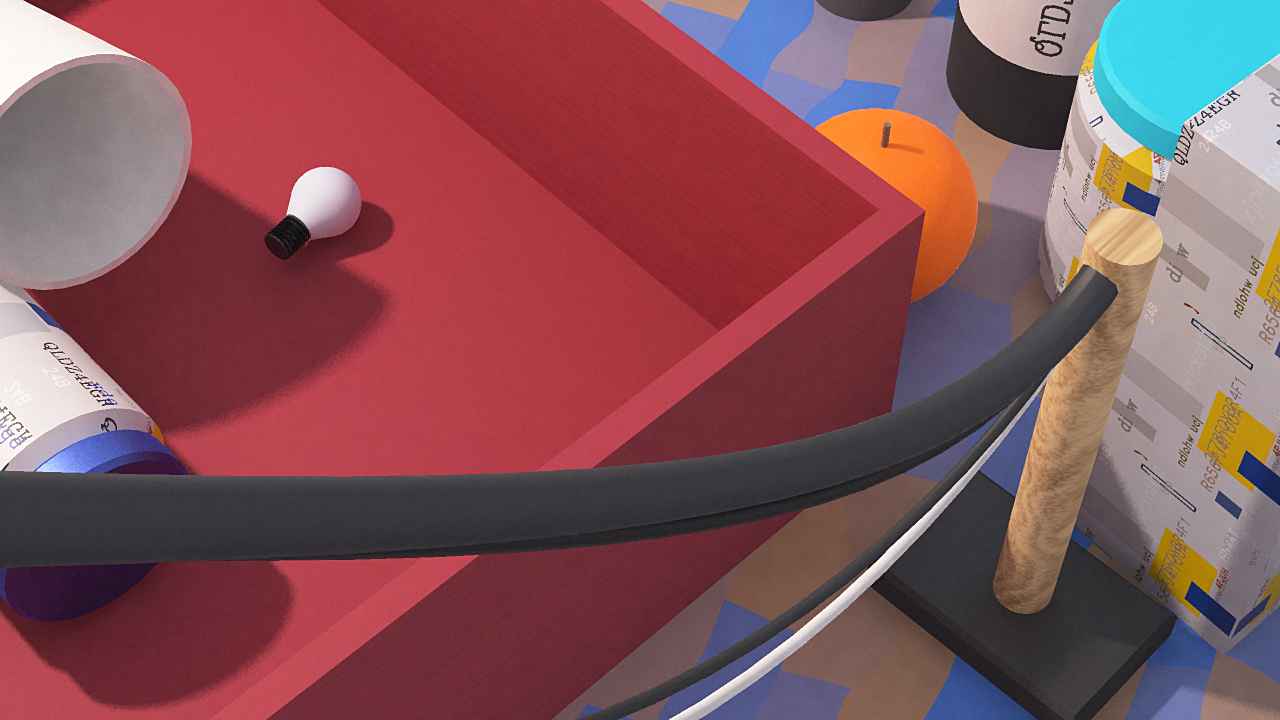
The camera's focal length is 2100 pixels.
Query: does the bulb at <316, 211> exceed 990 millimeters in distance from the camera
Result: no
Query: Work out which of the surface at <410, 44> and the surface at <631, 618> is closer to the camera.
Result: the surface at <631, 618>
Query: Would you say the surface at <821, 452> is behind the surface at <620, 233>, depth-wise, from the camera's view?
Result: no
